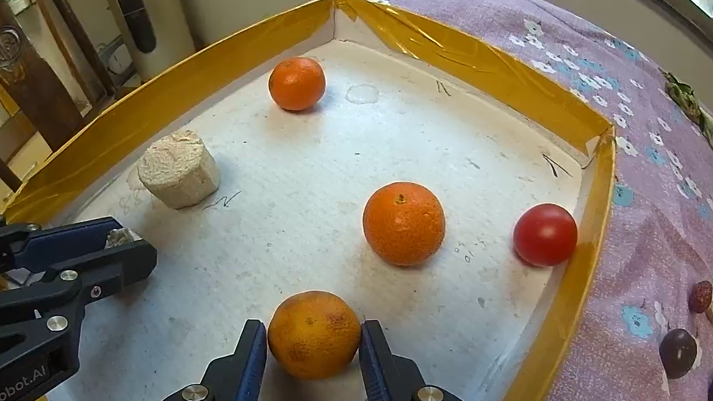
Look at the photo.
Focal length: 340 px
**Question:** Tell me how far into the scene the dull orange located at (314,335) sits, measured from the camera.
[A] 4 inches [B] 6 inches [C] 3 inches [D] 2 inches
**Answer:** [A] 4 inches

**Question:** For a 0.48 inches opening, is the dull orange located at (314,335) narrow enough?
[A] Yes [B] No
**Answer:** [B] No

